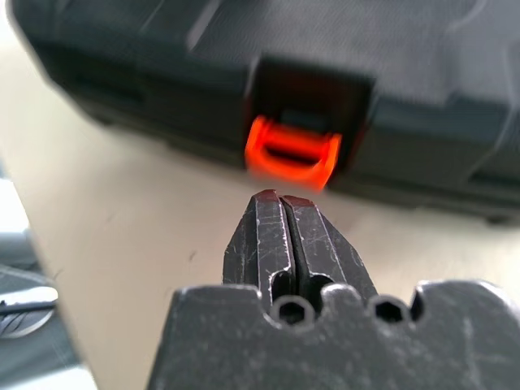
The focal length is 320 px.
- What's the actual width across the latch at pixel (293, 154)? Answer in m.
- 0.017 m
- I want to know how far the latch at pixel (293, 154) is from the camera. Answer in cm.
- 10.9 cm
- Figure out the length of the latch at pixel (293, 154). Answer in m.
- 0.031 m
